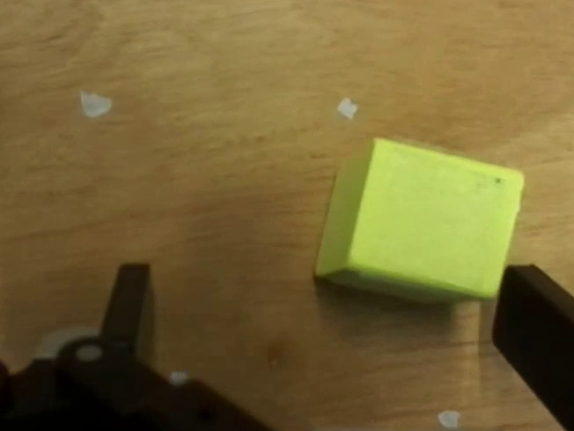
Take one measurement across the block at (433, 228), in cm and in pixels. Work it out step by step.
Physical size: about 4.3 cm
Endpoints: (329, 203), (509, 246)
Size in pixels = sqrt((509 - 329)^2 + (246 - 203)^2) = 185 px
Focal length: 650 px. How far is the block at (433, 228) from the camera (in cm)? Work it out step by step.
Distance = focal length * physical size / size in pixels = 650 * 4.3 / 185 = 15.1 cm
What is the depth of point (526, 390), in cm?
18.0
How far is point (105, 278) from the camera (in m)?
0.171
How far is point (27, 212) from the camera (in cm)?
16.9
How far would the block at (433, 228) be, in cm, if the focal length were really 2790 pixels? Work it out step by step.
Distance = focal length * physical size / size in pixels = 2790 * 4.3 / 185 = 64.8 cm
